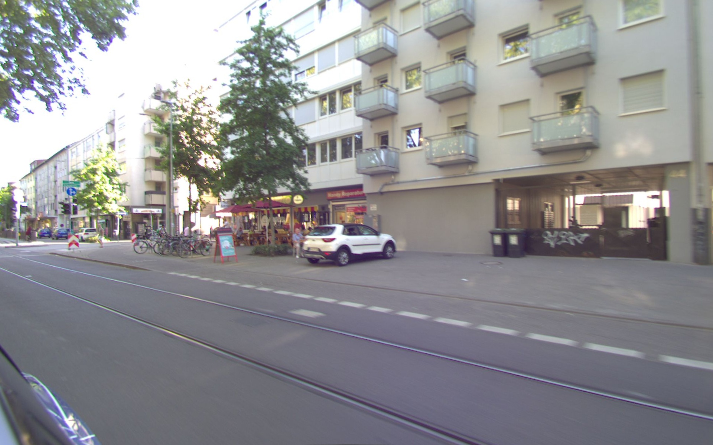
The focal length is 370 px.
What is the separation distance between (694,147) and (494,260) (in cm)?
650

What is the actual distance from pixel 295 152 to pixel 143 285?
9.09 meters

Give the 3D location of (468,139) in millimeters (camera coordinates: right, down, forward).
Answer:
(4570, -3083, 14463)

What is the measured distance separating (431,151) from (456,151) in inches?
42.3

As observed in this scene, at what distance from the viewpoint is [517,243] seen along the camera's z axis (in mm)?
13573

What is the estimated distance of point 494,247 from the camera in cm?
1414

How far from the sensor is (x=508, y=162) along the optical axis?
14.3 meters

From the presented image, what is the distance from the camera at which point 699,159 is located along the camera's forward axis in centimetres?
1086

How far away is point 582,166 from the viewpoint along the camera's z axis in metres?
12.7

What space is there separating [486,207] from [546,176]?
246cm

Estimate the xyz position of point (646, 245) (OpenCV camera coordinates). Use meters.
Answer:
(9.45, 0.76, 11.85)

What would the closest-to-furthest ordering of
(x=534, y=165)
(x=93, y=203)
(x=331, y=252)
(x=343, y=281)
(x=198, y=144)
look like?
(x=343, y=281) < (x=331, y=252) < (x=534, y=165) < (x=198, y=144) < (x=93, y=203)

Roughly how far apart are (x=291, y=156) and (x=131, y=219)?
34452mm

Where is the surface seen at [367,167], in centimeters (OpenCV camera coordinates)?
(76, -247, 1755)

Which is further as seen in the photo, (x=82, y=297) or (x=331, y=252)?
(x=331, y=252)

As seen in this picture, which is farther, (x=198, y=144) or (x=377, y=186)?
(x=198, y=144)

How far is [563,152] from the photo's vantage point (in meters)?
13.1

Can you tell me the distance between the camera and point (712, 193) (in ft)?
35.6

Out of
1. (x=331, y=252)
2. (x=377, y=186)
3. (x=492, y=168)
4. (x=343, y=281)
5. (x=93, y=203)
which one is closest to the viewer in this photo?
(x=343, y=281)

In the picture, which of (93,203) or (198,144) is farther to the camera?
(93,203)

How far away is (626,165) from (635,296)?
6.48 metres

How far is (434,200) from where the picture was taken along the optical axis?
16.8 metres

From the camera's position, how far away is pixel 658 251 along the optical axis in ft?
38.3
